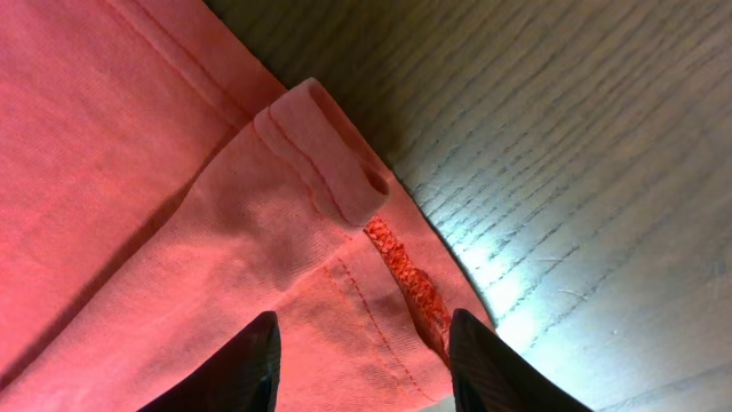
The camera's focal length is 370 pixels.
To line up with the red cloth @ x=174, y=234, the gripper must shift left.
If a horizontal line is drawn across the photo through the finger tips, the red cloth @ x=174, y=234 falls above it.
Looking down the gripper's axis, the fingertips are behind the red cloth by 29 mm.
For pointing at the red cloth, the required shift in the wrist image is up.
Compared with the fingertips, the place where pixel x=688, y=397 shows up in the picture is lower.
